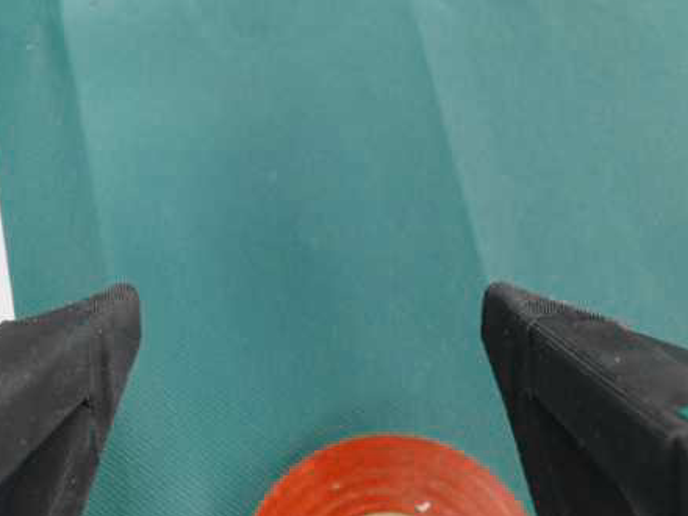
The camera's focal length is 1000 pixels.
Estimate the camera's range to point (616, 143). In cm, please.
Around 28.0 centimetres.
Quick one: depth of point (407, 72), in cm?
28.9 centimetres.
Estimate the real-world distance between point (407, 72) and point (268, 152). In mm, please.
Approximately 46 millimetres.
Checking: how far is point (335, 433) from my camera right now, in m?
It's roughly 0.263 metres from the lens.
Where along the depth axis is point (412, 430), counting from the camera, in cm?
26.2 centimetres.
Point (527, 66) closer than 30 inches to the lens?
yes
